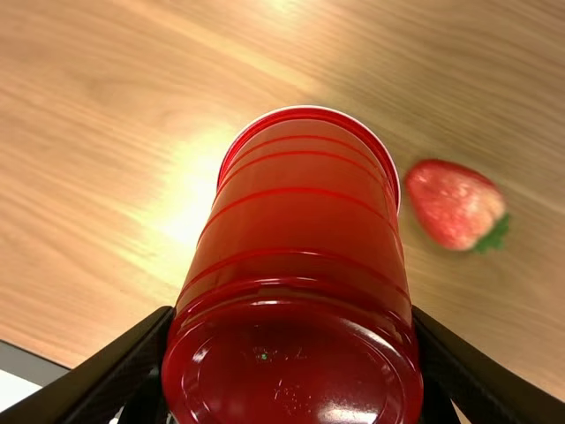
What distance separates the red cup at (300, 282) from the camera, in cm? Around 7.1 cm
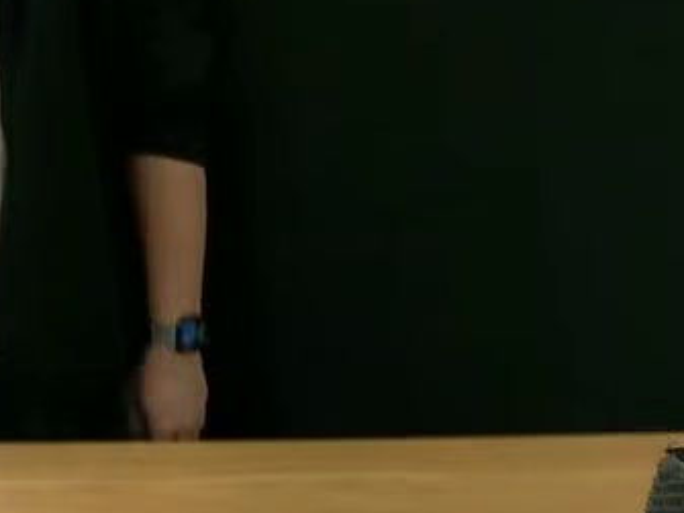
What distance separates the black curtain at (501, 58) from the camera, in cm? Around 87.2 cm
